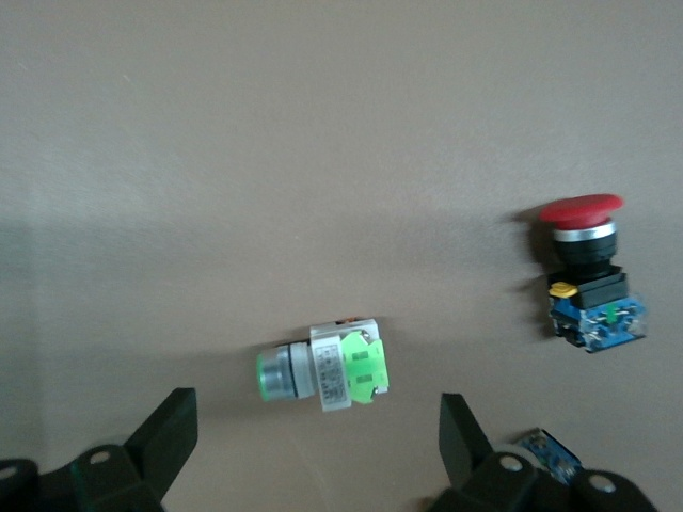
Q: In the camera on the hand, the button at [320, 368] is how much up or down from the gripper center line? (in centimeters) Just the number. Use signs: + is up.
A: 0.8
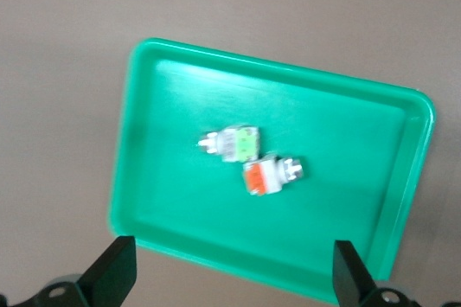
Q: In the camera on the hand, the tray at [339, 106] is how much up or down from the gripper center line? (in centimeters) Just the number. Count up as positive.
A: 7.2
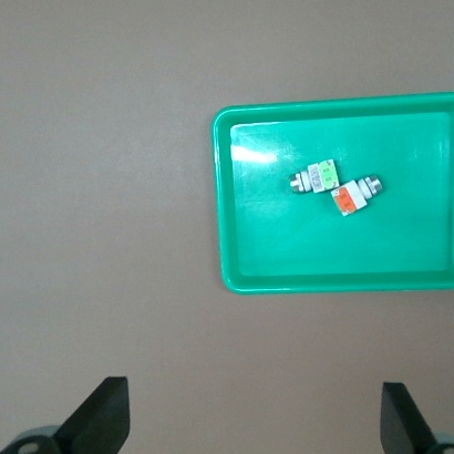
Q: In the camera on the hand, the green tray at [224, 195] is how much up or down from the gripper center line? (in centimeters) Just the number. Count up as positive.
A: 9.2
